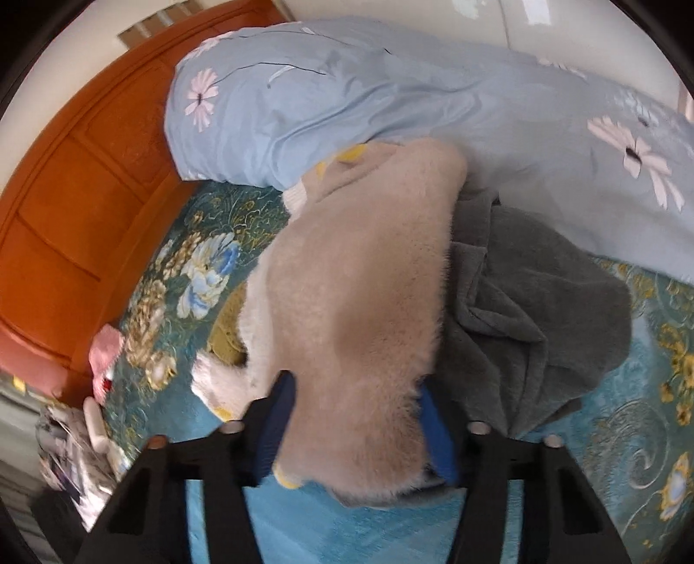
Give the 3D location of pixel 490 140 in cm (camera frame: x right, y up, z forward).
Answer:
(20.8, 24.3, 30.0)

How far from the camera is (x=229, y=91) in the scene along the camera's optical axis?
38.5 cm

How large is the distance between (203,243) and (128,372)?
14.65 inches

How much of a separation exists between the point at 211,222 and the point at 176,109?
1.191 feet

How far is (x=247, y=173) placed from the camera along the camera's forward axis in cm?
47.5

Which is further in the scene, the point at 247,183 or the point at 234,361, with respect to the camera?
the point at 247,183

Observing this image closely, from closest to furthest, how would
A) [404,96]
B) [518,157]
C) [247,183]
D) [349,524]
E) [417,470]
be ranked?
[417,470] → [349,524] → [518,157] → [404,96] → [247,183]

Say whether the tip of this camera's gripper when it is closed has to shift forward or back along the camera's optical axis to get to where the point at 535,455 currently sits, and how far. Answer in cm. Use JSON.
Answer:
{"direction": "back", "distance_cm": 7.4}

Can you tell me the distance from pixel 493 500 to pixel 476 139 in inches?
16.73

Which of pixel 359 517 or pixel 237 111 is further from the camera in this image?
pixel 237 111

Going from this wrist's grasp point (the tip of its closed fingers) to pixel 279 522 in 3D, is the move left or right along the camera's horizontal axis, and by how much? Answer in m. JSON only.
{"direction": "left", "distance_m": 0.087}

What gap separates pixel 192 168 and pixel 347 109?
1.643 feet

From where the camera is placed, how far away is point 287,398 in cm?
10.0

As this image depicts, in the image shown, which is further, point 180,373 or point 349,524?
point 180,373

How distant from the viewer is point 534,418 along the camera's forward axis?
122 mm

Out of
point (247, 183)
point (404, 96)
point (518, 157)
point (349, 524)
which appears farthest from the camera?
point (247, 183)

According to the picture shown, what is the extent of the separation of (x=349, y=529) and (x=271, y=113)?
0.643m

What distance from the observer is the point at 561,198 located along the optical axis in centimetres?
23.7

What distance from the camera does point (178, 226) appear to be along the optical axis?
2.046 ft

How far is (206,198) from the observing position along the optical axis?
2.046ft

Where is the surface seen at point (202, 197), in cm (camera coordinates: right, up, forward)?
(-43.4, 30.9, 64.0)

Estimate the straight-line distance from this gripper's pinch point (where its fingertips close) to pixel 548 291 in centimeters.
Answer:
14.3

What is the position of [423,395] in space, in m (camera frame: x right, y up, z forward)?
(0.029, -0.037, 0.098)

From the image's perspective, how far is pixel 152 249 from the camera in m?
0.645

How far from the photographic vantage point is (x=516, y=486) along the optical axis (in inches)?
6.58

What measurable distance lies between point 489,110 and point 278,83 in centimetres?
39.5

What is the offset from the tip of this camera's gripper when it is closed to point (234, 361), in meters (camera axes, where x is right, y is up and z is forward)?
(-0.145, -0.036, 0.169)
